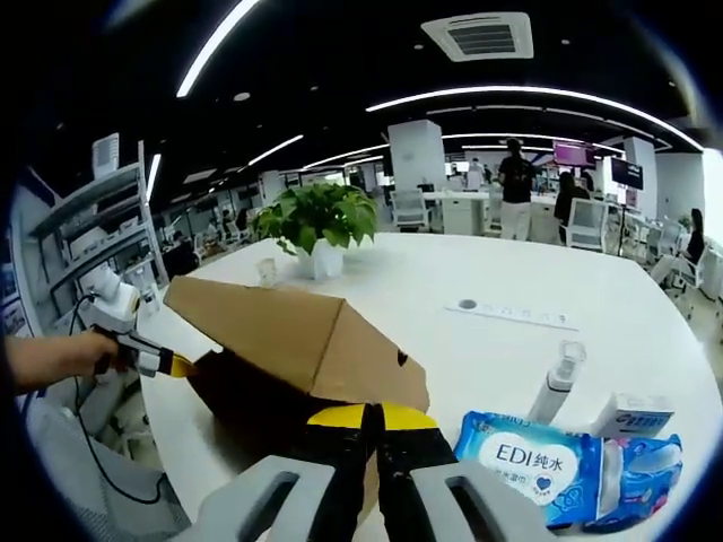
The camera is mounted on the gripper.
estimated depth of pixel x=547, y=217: 2178 millimeters
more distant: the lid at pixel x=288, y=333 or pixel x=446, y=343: pixel x=446, y=343
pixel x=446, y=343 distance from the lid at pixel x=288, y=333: 334 millimeters
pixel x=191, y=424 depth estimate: 254 millimeters
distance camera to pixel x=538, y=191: 3796 millimeters
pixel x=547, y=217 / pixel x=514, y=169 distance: 730 millimeters
